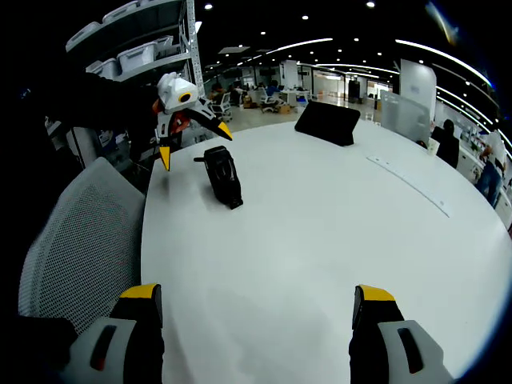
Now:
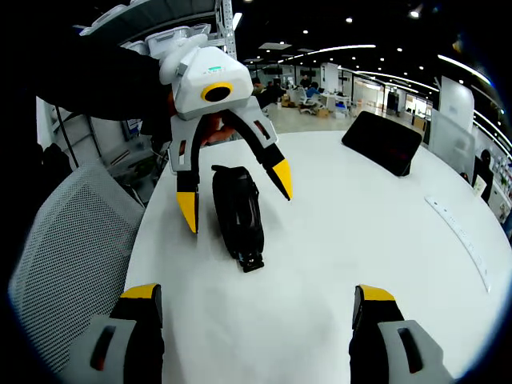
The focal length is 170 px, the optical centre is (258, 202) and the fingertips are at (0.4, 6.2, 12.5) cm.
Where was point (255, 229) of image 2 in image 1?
[234, 180]
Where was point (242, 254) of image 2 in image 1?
[230, 198]
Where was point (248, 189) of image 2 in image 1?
[227, 156]
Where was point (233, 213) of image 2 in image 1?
[220, 168]
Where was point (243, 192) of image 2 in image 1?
[223, 158]
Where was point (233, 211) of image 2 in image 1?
[220, 167]
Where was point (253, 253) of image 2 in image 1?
[236, 196]
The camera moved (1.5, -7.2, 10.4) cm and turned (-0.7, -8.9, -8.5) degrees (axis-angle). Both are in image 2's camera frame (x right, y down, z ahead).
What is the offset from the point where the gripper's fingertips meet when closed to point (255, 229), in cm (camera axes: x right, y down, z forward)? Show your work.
Same point in image 1: (234, 180)
Lens distortion: small
Corrected for the turn = (234, 180) rotated by (0.7, 8.9, 8.5) degrees = (264, 177)
Disparity in y = 177 − 229 = -52 px
Pixels from centre = 177 − 202 = -25 px
Depth = (focal length × move down − pixels from centre × move ahead) ÷ disparity = (170 × (-7.2) − (-25) × 10.4) ÷ (-52) = (-1224 − (-260)) ÷ (-52) = -964 ÷ (-52) = 18.5 cm
Right of the camera = (x − centre x) × depth ÷ focal length = (255 − 258) × 18.5 ÷ 170 = -0.3 cm
Down from the camera = (y − centre y) × depth ÷ focal length = (229 − 202) × 18.5 ÷ 170 = 2.9 cm
From the fingertips = (right, down, depth) − fingertips = (-0.3, 2.9, 18.5) − (0.4, 6.2, 12.5) = (-0.7, -3.3, 6.0) cm
Would the fingertips close on that exact spot? no
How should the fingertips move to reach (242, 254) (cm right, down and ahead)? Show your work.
Same point in image 1: (230, 198)
Lens distortion: small
Corrected for the turn = (230, 198) rotated by (0.7, 8.9, 8.5) degrees = (258, 194)
Disparity in y = 194 − 254 = -60 px
Pixels from centre = 194 − 202 = -8 px
Depth = (focal length × move down − pixels from centre × move ahead) ÷ disparity = (170 × (-7.2) − (-8) × 10.4) ÷ (-60) = (-1224 − (-83.2)) ÷ (-60) = -1140.8 ÷ (-60) = 19.0 cm
Right of the camera ≈ -1.9 cm
Down from the camera ≈ 6.0 cm
From the fingertips = (right, down, depth) − fingertips = (-1.9, 6.0, 19.0) − (0.4, 6.2, 12.5) = (-2.3, -0.2, 6.5) cm
Would the fingertips close on that exact spot? no
